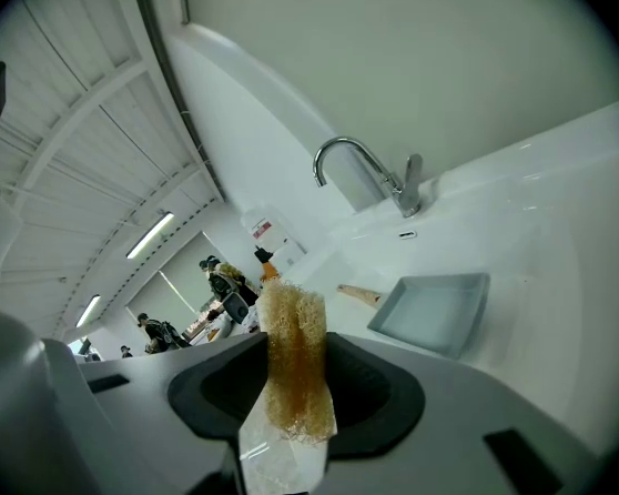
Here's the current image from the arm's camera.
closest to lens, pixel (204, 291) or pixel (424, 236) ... pixel (424, 236)
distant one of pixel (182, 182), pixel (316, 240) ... pixel (182, 182)
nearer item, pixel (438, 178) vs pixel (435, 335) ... pixel (435, 335)
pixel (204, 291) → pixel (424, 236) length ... 4.36 m
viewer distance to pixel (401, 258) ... 0.42 m
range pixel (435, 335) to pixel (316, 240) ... 0.96 m
